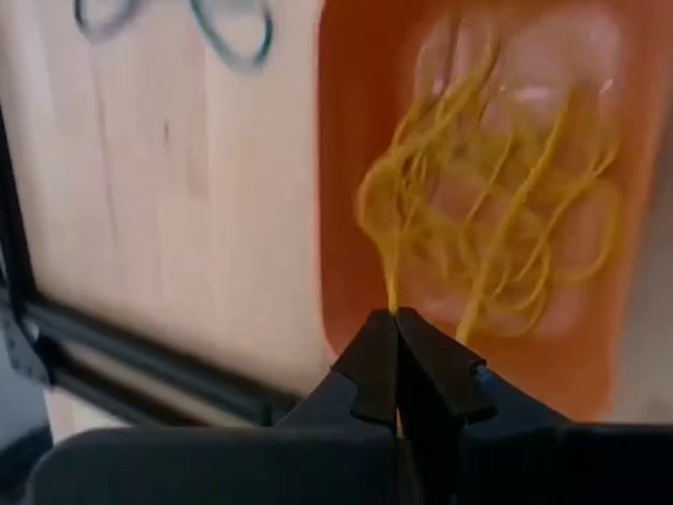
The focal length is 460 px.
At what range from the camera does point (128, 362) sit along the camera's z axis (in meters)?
0.33

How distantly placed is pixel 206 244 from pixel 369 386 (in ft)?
0.76

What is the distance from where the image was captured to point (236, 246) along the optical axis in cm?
27.1

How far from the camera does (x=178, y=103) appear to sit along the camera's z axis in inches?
10.30

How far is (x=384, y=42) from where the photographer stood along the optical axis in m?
0.17

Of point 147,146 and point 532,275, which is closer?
point 532,275

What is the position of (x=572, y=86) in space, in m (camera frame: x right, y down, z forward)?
(0.087, -0.061, 0.164)

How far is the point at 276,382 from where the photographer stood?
287 millimetres

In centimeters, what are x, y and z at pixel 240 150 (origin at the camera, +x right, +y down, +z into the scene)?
(-5.2, -5.5, 25.0)

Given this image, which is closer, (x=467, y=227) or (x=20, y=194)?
(x=467, y=227)

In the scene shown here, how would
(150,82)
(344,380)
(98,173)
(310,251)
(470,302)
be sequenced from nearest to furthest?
(344,380) < (470,302) < (310,251) < (150,82) < (98,173)

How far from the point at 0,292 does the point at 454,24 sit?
40.8 centimetres

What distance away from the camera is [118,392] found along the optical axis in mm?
362

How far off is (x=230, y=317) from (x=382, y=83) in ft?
0.58

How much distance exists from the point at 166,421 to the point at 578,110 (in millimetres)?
325

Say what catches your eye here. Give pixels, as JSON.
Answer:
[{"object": "yellow rubber band", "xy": [389, 267]}]

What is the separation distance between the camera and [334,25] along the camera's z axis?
14.9cm

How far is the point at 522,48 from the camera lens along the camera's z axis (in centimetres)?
16.9
